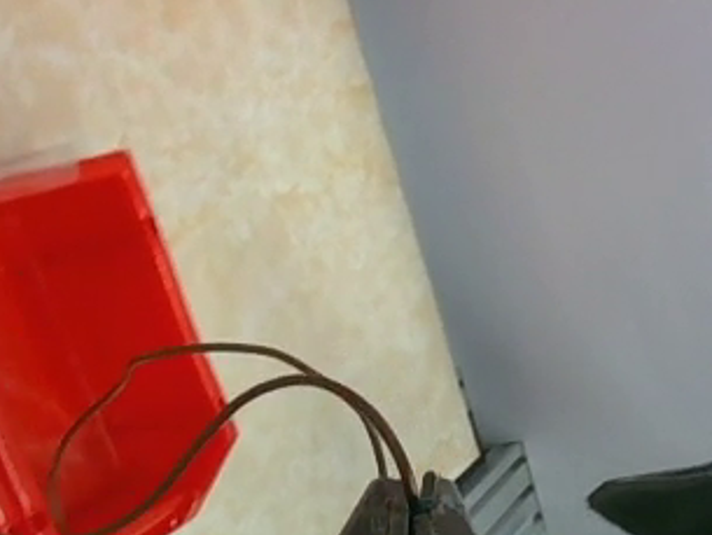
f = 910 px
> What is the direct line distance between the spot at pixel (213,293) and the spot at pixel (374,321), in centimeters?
Approx. 17.0 centimeters.
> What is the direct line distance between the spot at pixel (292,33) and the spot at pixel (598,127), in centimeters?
Approx. 24.7 centimeters.
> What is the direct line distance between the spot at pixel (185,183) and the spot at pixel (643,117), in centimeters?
Approx. 36.3 centimeters.
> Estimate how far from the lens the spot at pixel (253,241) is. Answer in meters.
Approx. 0.597 meters.
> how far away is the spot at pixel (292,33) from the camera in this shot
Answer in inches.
Approx. 26.8 inches.
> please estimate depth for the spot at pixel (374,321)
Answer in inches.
Approx. 27.2 inches.
